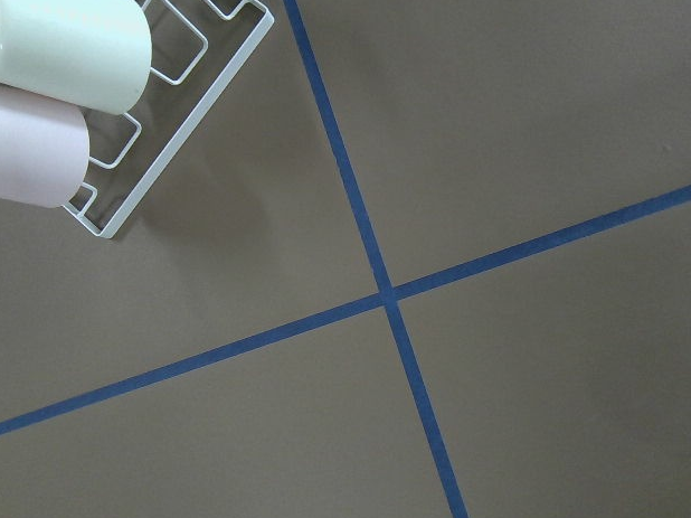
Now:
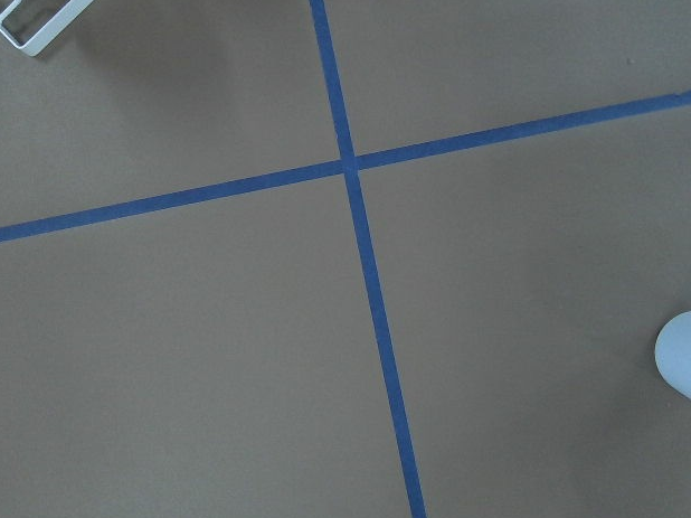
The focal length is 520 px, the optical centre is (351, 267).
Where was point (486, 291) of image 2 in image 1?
[548, 410]
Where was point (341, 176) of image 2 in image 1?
[382, 308]
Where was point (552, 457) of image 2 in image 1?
out of view
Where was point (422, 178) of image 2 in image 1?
[461, 300]
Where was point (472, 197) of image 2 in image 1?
[516, 313]
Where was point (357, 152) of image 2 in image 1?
[393, 284]
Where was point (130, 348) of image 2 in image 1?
[208, 493]
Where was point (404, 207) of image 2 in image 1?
[447, 331]
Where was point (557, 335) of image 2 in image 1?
[636, 452]
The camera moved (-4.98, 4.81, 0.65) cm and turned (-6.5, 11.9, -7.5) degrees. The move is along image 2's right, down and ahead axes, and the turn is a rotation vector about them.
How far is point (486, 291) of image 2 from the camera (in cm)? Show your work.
Same point in image 1: (548, 410)
Lens distortion: small
Without the rotation = (548, 410) rotated by (6.5, -11.9, 7.5) degrees = (414, 358)
Parallax in x = 414 - 486 = -72 px
Pixels from centre = 414 - 351 = 63 px
Depth = (focal length · move right - pixels from centre · move ahead) / parallax = (520 · (-4.98) - 63 · 0.65) / (-72) = (-2589.6 - 40.95) / (-72) = -2630.55 / (-72) = 36.5 cm
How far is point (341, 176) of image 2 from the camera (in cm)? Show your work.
Same point in image 1: (382, 308)
Lens distortion: small
Without the rotation = (382, 308) rotated by (6.5, -11.9, 7.5) degrees = (272, 246)
Parallax in y = 246 - 176 = 70 px
Pixels from centre = 246 - 267 = -21 px
Depth = (focal length · move down - pixels from centre · move ahead) / parallax = (520 · 4.81 - (-21) · 0.65) / 70 = (2501.2 - (-13.65)) / 70 = 2514.85 / 70 = 35.9 cm
